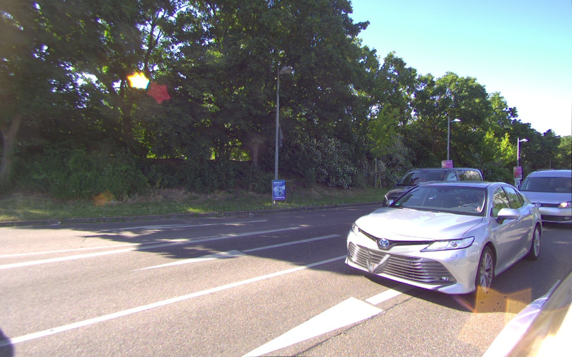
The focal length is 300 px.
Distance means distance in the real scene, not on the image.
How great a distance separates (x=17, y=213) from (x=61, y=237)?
3652 millimetres

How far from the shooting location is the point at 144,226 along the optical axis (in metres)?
8.66

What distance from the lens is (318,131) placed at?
22.7 m

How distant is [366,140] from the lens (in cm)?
2618

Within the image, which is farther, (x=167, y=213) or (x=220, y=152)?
(x=220, y=152)

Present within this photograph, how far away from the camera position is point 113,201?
38.9 ft

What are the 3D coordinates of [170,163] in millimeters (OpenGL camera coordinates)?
(-5623, 545, -14888)

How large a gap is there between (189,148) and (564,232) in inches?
520

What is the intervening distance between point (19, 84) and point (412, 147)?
29068 mm

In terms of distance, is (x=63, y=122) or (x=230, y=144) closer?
(x=63, y=122)

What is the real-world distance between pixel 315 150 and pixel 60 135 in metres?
14.5

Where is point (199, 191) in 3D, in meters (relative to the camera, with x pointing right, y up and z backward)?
(-3.98, -0.74, -14.23)

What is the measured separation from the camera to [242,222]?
375 inches

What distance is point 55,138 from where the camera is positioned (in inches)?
613

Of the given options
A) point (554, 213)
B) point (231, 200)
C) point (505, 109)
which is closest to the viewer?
point (554, 213)

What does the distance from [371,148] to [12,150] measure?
2064cm

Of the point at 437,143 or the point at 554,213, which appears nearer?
the point at 554,213

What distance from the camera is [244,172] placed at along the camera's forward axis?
53.5ft

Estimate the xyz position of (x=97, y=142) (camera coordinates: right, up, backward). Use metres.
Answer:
(-8.60, 1.48, -13.75)

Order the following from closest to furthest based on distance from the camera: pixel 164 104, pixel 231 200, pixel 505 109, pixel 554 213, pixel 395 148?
pixel 554 213 → pixel 164 104 → pixel 231 200 → pixel 395 148 → pixel 505 109

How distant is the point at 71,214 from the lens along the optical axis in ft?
31.3

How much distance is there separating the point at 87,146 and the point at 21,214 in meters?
6.59

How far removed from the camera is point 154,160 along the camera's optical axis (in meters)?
15.9
